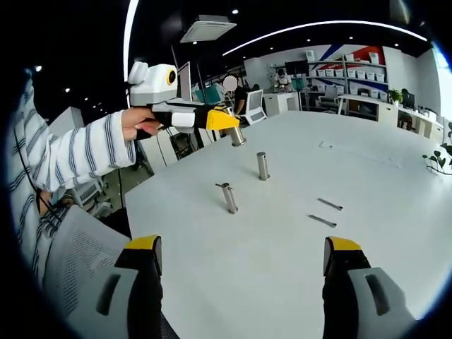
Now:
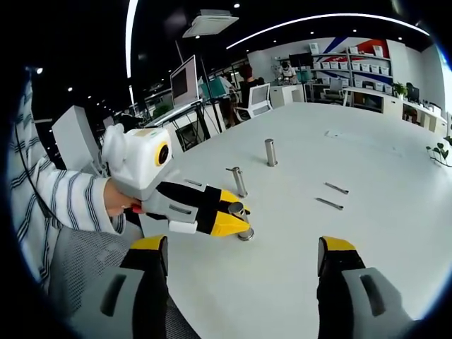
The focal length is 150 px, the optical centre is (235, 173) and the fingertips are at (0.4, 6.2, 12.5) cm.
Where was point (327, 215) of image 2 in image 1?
[320, 232]
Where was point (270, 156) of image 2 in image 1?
[262, 170]
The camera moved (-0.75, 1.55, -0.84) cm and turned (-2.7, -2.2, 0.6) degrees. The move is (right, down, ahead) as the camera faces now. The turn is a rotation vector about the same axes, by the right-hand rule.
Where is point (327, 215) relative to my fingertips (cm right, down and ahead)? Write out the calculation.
Match in image 1: (320, 232)
Lens distortion: too large to triangulate
Estimated depth ~ 19.7 cm
Right of the camera ~ 14.5 cm
Down from the camera ~ 6.6 cm
From the fingertips = (right, down, depth) - fingertips = (14.5, 6.6, 19.7) - (0.4, 6.2, 12.5) = (14.1, 0.4, 7.2) cm
Between the fingers? no
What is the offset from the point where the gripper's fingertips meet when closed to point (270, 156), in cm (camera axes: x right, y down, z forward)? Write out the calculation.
Match in image 1: (262, 170)
Lens distortion: small
Without the rotation = (262, 170) rotated by (2.7, 2.2, -0.6) degrees = (268, 163)
Disparity in y = 163 - 156 = 7 px, too small to triangulate
Estimated depth ~ 33.8 cm
Right of the camera ~ 8.2 cm
Down from the camera ~ -3.9 cm
From the fingertips = (right, down, depth) - fingertips = (8.2, -3.9, 33.8) - (0.4, 6.2, 12.5) = (7.8, -10.1, 21.3) cm
Between the fingers? no
